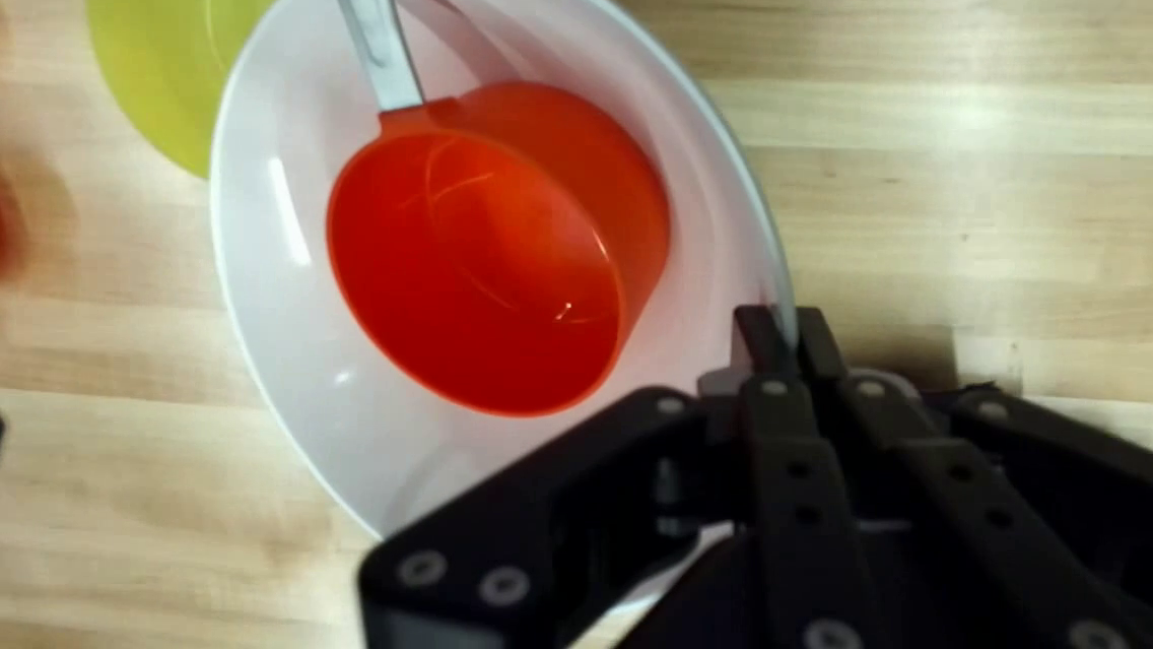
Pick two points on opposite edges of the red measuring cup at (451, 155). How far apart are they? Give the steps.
True span ≈ 7.4 cm
Edge pixels: (342, 289), (513, 81)
Apparent span = √((513 - 342)² + (289 - 81)²) = 269 px
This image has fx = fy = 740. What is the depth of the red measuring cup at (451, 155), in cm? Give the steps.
Distance = focal length × true span / apparent span = 740 × 7.4 / 269 = 20.4 cm
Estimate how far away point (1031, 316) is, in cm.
31.9
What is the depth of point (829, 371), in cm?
13.7
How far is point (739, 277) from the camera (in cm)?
18.6
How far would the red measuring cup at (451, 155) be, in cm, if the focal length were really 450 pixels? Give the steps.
Distance = focal length × true span / apparent span = 450 × 7.4 / 269 = 12.4 cm
